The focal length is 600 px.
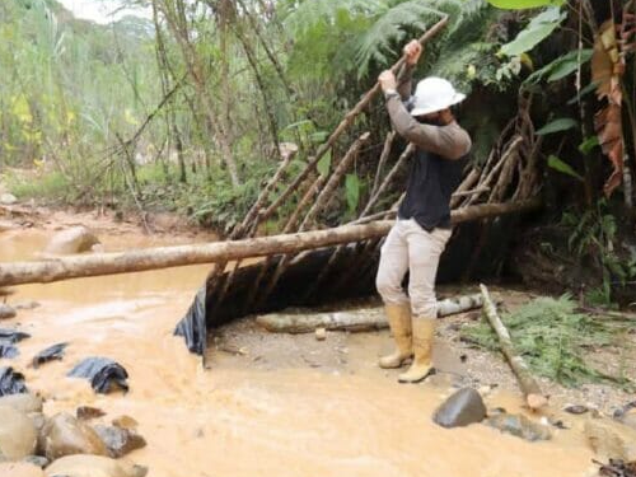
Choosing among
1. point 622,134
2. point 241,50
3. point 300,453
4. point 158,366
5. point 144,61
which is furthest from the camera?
point 144,61

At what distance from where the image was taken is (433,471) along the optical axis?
241cm

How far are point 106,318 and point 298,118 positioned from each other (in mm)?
3144

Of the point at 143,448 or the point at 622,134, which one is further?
the point at 622,134

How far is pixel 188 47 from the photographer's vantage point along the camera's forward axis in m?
6.69

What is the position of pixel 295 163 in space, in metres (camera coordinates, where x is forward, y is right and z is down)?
(6.42, -0.23, -0.80)

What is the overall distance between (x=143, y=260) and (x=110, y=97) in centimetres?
757

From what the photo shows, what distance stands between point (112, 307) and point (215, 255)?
1850mm

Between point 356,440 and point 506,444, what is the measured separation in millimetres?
660

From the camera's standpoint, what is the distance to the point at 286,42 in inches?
256

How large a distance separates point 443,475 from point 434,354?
1402mm

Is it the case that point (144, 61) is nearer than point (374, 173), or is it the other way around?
point (374, 173)

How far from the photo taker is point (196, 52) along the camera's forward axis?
6719 millimetres

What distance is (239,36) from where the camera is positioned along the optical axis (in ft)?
20.8

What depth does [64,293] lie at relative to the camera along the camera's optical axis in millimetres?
5280

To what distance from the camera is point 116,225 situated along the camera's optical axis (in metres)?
8.18

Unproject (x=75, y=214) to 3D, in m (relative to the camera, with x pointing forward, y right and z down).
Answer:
(8.75, -3.44, -0.35)

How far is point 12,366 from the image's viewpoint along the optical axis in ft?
10.8

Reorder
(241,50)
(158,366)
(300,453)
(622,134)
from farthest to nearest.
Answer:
(241,50) → (622,134) → (158,366) → (300,453)

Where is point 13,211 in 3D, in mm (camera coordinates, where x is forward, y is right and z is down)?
(8511, -4193, -370)

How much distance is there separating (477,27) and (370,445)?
3.62 m

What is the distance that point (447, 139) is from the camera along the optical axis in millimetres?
3147

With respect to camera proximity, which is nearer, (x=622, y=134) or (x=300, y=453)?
(x=300, y=453)
